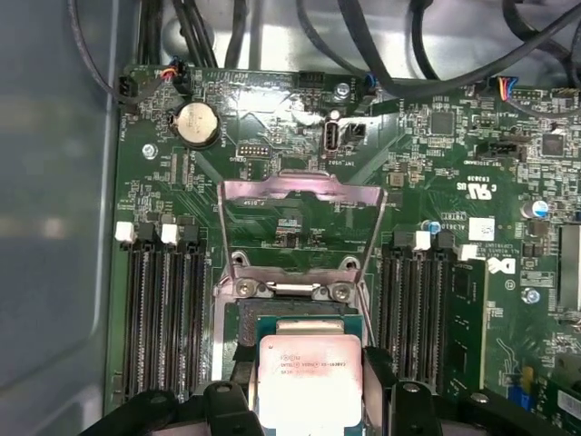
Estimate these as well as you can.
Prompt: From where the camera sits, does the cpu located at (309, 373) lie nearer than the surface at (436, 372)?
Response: yes

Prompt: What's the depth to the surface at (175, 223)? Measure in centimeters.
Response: It's roughly 17.9 centimeters from the lens.

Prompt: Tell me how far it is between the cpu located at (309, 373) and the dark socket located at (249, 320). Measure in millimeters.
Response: Just about 35 millimeters.

